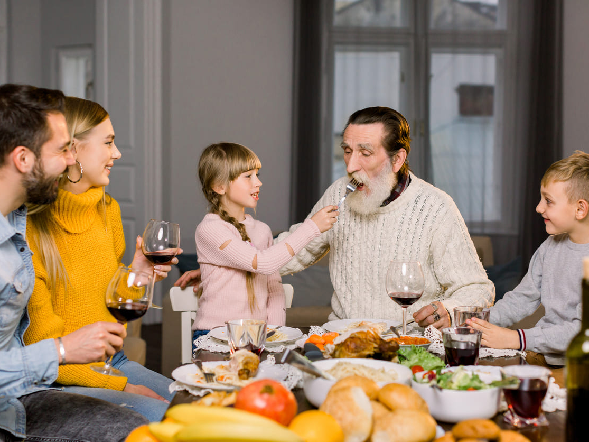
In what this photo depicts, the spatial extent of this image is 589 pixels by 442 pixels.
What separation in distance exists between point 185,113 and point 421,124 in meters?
2.29

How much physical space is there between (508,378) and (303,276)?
10.6 feet

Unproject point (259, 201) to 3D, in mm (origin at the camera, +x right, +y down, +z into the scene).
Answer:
(-360, -199, 6442)

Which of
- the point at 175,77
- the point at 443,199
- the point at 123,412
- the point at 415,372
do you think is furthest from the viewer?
the point at 175,77

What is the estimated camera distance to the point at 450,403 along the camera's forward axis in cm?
103

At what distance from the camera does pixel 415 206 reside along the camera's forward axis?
2.26 meters

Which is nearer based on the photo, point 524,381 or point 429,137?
point 524,381

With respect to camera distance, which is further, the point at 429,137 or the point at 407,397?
the point at 429,137

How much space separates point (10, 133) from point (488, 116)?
216 inches

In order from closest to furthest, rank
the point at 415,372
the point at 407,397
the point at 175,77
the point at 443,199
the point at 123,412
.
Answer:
the point at 407,397
the point at 415,372
the point at 123,412
the point at 443,199
the point at 175,77

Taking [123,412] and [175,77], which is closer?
[123,412]

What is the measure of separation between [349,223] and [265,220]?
13.5ft

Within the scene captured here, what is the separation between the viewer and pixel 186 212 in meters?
5.78

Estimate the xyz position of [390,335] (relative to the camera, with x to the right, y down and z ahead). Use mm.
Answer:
(251, 300, 1627)

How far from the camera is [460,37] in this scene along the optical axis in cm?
608

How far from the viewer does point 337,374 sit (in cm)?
113

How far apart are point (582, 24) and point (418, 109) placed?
1742 mm

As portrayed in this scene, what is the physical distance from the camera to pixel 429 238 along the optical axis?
2208mm

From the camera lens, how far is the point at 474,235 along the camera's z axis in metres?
6.08

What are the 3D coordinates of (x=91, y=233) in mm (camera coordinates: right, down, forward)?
(-624, 40, 1931)

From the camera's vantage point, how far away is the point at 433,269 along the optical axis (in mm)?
2213

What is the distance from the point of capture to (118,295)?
1358 millimetres

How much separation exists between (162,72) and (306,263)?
351cm
